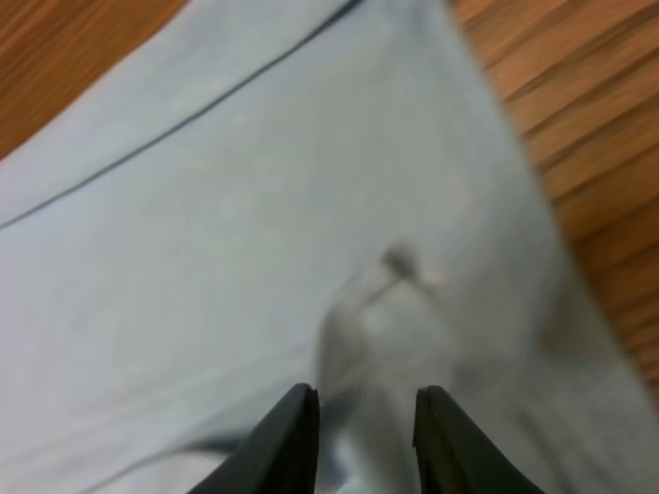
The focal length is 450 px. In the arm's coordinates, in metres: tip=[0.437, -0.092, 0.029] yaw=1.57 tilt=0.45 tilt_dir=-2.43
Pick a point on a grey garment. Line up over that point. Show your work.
Grey garment: pixel (151, 253)
Where the gripper would land: (405, 351)
Offset right in the image ≈ -0.096 m
Offset up in the image ≈ 0.026 m
Image right, in the arm's axes = (cos(yaw), sin(yaw)) = (cos(1.57), sin(1.57)) = (0.001, 1.000)
Image up, in the arm's axes = (-sin(yaw), cos(yaw)) = (-1.000, 0.001)
Move = offset right · image right + offset up · image up = -0.096 · (0.001, 1.000) + 0.026 · (-1.000, 0.001) = (-0.026, -0.096) m
Target = tip + move = (0.437, -0.092) + (-0.026, -0.096) = (0.411, -0.188) m
Distance to move = √((-0.026)² + (-0.096)²) = 0.099 m
Lined up before moving (within 0.02 m)? 0.099 ≥ 0.02, so no
